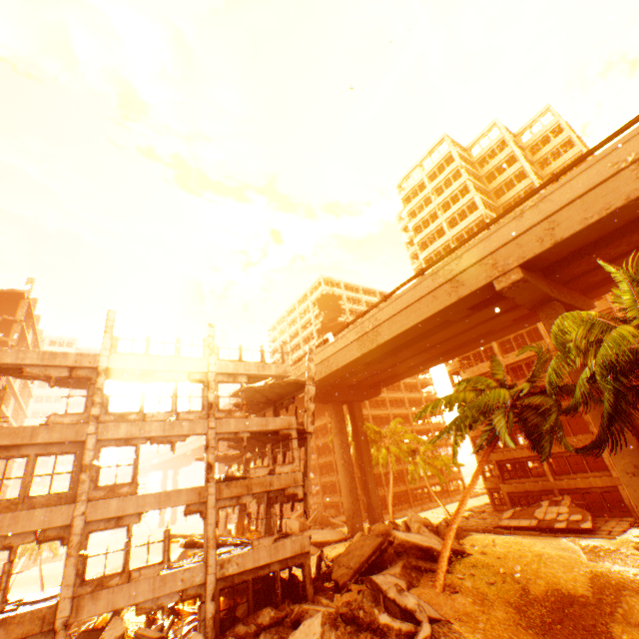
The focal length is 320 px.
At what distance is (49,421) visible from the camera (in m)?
13.1

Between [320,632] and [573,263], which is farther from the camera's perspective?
[573,263]

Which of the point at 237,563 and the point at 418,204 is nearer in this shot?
the point at 237,563

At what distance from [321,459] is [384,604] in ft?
145

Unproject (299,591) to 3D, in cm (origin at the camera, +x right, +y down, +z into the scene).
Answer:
(-102, 1361, 1598)

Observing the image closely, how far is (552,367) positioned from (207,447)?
15.3 metres

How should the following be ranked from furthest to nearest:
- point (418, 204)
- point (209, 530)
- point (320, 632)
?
point (418, 204), point (209, 530), point (320, 632)

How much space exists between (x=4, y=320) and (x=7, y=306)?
4194 millimetres

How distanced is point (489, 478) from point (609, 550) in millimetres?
19117

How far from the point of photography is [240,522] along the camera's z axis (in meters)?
24.2

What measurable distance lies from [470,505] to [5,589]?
49.2 m

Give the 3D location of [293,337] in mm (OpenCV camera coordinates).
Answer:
(-6128, 4278, 74000)

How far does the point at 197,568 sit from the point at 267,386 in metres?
10.4

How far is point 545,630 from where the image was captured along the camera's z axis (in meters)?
14.6

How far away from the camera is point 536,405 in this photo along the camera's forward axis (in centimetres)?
1406

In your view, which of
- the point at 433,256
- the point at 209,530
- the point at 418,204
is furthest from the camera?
the point at 418,204

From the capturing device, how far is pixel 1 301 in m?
37.5

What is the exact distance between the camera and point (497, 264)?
63.0 ft

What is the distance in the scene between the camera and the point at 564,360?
11219 mm

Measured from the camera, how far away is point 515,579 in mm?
16953

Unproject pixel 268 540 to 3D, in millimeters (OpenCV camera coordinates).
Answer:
(-2497, 10740, 15516)

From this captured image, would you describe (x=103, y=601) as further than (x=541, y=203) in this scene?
No

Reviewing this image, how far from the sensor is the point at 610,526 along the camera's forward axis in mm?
24453
